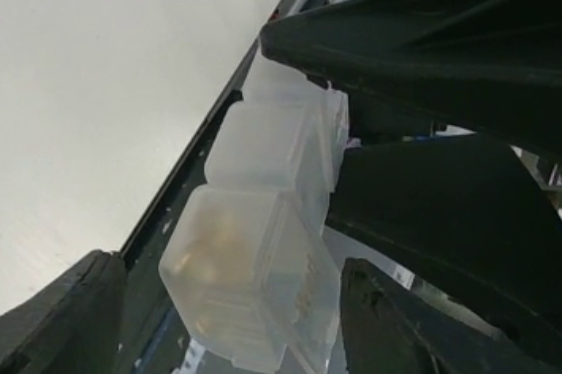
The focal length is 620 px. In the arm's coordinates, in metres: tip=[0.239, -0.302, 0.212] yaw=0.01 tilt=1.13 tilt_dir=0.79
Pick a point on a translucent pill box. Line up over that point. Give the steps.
Translucent pill box: pixel (250, 254)
Spot straight below the gripper: (229, 261)
Offset right in the picture ≈ -0.014 m, ignoring height (the point only appears right of the landing spot because of the viewpoint)
Offset up in the picture ≈ 0.008 m
Picture right, in the arm's axes = (cos(yaw), sin(yaw)) = (cos(0.01), sin(0.01)) = (1.000, 0.010)
Picture up, in the arm's axes = (-sin(yaw), cos(yaw)) = (-0.010, 1.000)
Move = offset right × picture right + offset up × picture up = -0.014 × (1.000, 0.010) + 0.008 × (-0.010, 1.000) = (-0.014, 0.008) m
Goal = tip + move = (0.239, -0.302) + (-0.014, 0.008) = (0.225, -0.294) m
Length of the move = √((-0.014)² + 0.008²) = 0.016 m
Lined up already (within 0.02 m)? 0.016 < 0.02, so yes
